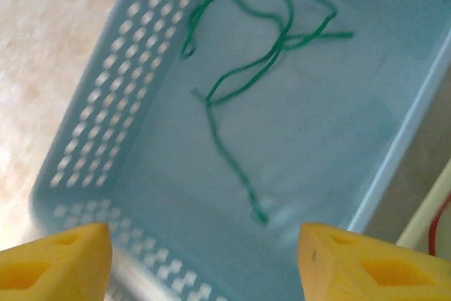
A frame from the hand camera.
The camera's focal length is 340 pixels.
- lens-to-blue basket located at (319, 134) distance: 24.2 centimetres
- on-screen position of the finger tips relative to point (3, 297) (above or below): above
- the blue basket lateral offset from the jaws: right 8.4 centimetres
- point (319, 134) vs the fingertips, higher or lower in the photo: higher
